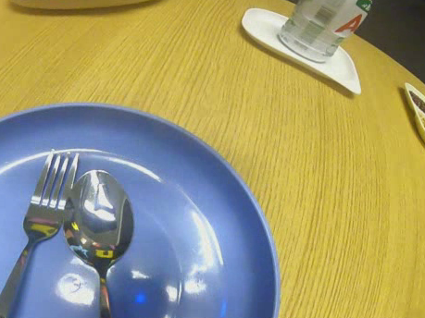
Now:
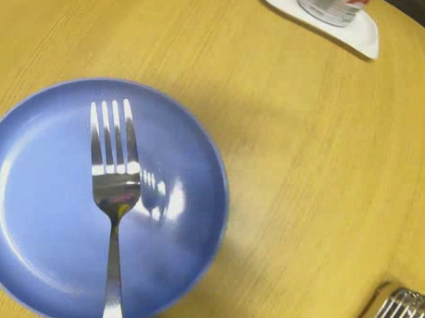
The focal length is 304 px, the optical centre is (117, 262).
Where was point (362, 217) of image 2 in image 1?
[378, 268]
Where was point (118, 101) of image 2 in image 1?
[96, 142]
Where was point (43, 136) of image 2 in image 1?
out of view
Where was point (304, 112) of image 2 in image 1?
[308, 157]
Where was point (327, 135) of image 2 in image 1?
[334, 181]
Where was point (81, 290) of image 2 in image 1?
out of view
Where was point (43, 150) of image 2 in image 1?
out of view
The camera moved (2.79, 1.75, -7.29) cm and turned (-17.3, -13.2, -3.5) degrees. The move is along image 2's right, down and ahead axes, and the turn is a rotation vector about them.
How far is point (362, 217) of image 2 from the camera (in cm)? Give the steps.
Match in image 1: (378, 268)
Lens distortion: too large to triangulate
Estimated depth ≈ 18.5 cm
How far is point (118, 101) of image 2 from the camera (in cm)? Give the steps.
Match in image 1: (96, 142)
Lens distortion: too large to triangulate
Estimated depth ≈ 20.0 cm
